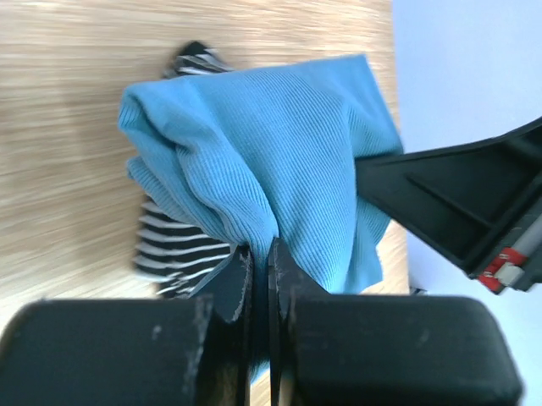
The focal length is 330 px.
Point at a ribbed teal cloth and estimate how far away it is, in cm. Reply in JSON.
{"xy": [247, 152], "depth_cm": 15.2}
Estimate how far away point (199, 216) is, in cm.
13.6
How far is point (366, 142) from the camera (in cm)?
18.5
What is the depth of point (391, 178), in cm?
18.0
